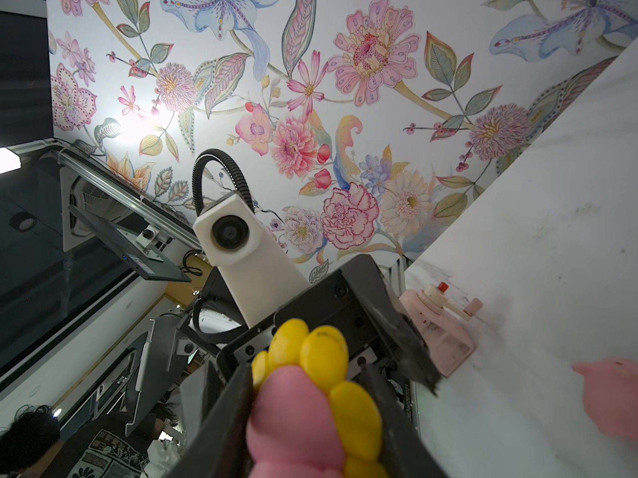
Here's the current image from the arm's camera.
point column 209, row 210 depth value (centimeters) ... 15.4
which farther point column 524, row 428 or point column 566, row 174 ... point column 566, row 174
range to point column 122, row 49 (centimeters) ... 53.7
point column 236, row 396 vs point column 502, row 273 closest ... point column 236, row 396
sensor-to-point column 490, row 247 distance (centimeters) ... 38.7
